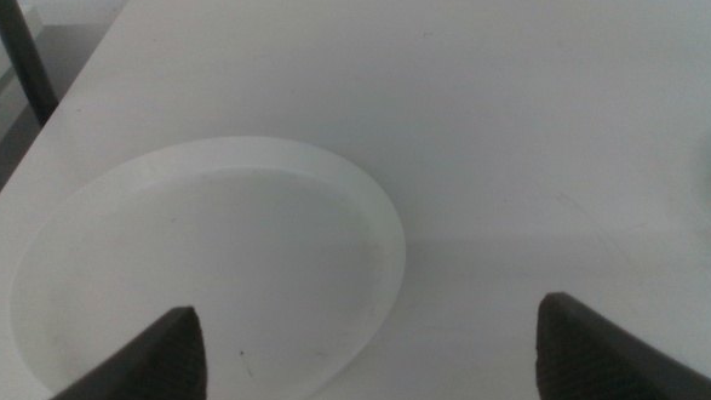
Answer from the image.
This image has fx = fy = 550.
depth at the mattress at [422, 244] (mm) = Not in this picture
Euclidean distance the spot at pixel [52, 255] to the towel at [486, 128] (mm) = Towel not found
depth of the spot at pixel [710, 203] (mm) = 314
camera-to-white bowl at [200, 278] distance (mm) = 281
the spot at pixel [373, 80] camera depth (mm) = 439
